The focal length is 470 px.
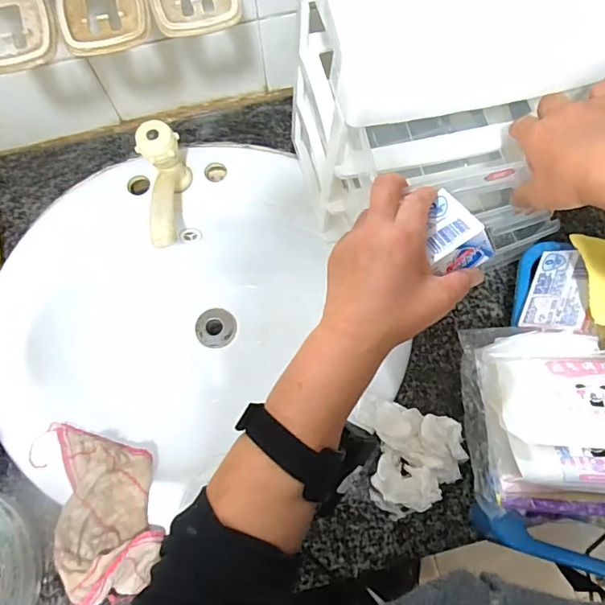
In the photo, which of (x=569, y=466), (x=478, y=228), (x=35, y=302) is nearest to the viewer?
(x=478, y=228)

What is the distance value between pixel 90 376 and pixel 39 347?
0.07 m

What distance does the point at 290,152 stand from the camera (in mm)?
625

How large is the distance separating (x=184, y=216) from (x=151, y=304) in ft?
0.45

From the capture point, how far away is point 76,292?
0.59 meters

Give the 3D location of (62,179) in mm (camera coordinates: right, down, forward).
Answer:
(-316, -163, 622)

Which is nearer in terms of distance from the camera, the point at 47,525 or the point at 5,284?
the point at 47,525

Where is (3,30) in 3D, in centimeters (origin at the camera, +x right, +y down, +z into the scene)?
(-23.9, -21.7, 37.7)

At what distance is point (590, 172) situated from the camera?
320 mm

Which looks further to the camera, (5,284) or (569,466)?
(5,284)

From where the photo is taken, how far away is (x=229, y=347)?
67.4cm

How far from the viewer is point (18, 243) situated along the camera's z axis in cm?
58.4

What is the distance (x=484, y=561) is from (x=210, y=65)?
1.20 meters

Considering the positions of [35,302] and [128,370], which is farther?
[128,370]

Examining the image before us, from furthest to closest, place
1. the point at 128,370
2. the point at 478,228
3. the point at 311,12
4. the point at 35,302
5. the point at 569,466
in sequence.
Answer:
1. the point at 128,370
2. the point at 35,302
3. the point at 311,12
4. the point at 569,466
5. the point at 478,228

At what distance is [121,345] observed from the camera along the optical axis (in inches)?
24.37

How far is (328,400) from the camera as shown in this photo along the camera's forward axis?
308 millimetres

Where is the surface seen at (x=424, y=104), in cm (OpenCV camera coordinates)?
(12.0, -19.5, 46.5)

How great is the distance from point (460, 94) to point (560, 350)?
26.2 centimetres

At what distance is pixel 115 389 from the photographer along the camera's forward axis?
0.59 meters

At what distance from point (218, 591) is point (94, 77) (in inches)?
22.03

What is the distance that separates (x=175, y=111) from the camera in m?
0.64

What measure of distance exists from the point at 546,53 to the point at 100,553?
2.053ft
